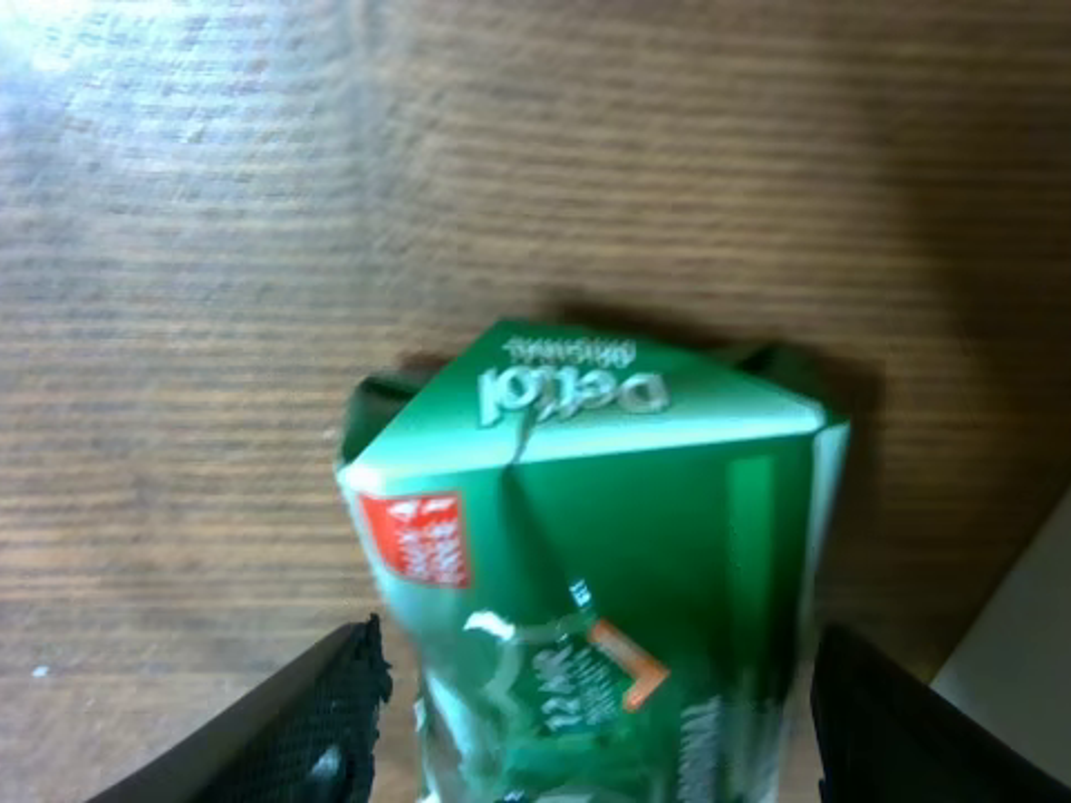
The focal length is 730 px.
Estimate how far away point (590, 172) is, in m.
0.088
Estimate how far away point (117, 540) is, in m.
0.111
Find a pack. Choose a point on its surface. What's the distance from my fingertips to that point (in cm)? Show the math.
Where the fingertips would meet: pixel (594, 659), depth ≈ 9.5 cm
Pack: pixel (601, 536), depth ≈ 7.9 cm
Ahead = object depth - fingertip depth = 7.9 - 9.5 = -1.6 cm
Right of the fingertips ≈ 0.1 cm
Down from the fingertips ≈ -1.9 cm
Total distance = sqrt(ahead^2 + right^2 + down^2) = sqrt((-1.6)^2 + 0.1^2 + (-1.9)^2) = 2.5 cm
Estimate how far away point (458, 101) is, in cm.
8.3
